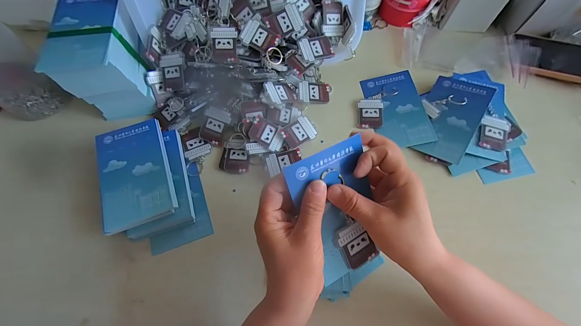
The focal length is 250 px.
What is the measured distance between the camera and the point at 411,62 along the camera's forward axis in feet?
1.459

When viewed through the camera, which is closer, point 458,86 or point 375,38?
point 458,86

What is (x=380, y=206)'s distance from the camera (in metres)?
0.218

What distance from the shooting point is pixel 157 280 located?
0.311m

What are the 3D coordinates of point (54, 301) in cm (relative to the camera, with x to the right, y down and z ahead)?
(-28.7, 16.8, 30.9)

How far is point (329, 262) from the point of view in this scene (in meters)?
0.254

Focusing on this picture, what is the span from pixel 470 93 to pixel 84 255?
577 millimetres

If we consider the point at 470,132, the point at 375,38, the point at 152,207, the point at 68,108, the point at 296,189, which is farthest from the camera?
the point at 375,38

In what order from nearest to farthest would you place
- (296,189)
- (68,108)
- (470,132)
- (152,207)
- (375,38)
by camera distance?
(296,189) < (152,207) < (470,132) < (68,108) < (375,38)

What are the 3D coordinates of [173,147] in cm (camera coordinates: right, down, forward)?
(-16.5, -2.1, 35.8)

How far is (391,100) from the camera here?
40.2 cm

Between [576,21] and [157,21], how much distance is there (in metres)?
0.677

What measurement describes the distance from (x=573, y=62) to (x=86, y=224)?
2.665 ft

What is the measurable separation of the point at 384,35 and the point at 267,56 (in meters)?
0.250

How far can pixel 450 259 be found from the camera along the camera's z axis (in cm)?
21.7

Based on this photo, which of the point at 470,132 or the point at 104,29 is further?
the point at 470,132

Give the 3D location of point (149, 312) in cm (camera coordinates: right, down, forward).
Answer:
(-16.4, 17.4, 29.5)

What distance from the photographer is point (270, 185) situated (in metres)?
0.223

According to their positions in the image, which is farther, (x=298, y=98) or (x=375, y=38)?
(x=375, y=38)

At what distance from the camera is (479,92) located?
373 mm

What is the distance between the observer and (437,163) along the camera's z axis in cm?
36.4

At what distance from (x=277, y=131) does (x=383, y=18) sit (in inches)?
12.73

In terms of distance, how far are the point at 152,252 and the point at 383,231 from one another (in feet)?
0.925
